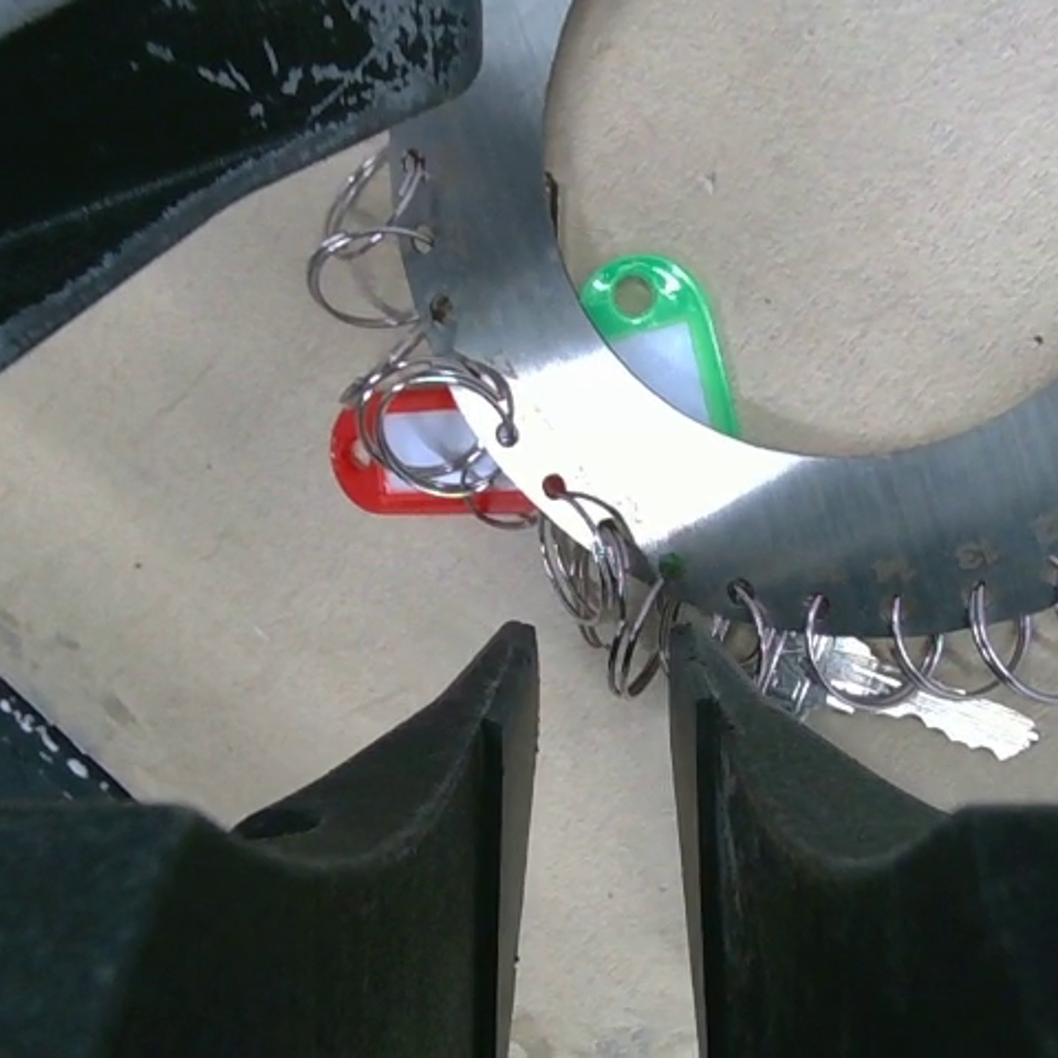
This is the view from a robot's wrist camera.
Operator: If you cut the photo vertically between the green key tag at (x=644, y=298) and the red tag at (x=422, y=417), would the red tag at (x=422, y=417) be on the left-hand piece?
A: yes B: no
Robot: A
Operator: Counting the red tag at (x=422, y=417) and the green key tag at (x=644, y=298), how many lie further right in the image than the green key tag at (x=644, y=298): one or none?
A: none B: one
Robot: A
